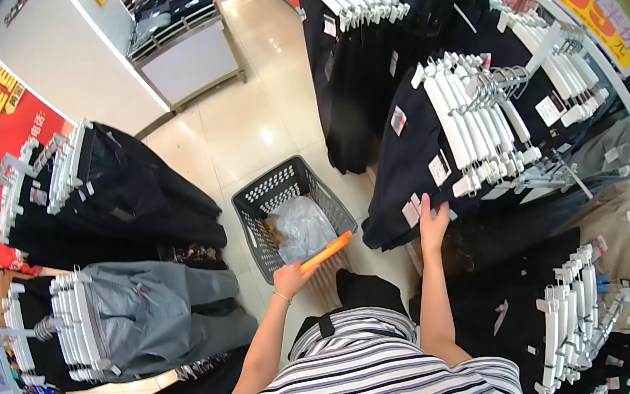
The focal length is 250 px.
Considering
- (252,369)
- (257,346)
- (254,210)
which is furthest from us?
(254,210)

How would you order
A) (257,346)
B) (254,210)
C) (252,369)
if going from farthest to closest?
(254,210), (257,346), (252,369)

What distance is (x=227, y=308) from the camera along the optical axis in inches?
52.49

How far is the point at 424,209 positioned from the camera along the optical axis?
19.01 inches

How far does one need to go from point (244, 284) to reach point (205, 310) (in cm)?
37.7

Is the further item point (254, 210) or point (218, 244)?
point (218, 244)

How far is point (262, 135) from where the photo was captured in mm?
2185

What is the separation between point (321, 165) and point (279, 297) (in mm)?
1226

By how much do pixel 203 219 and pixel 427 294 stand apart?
1.285m

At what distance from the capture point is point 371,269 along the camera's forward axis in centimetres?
140.3

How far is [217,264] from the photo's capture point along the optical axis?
1378mm

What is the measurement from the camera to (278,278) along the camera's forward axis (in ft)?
1.965

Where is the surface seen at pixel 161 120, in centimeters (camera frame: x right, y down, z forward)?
(-149.7, -77.2, 201.0)

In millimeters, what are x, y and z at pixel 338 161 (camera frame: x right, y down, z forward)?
(147, -224, 1565)

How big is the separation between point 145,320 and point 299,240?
0.941 metres

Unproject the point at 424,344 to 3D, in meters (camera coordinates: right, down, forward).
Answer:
(0.205, 0.271, 0.366)

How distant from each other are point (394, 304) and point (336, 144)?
98.0 centimetres

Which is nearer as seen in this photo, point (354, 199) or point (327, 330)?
point (327, 330)

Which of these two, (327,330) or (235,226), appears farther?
(235,226)

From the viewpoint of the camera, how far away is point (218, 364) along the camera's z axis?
3.144 feet

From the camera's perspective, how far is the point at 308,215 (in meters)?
1.419

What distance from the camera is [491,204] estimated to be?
1.042m

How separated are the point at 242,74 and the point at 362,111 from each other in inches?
59.48
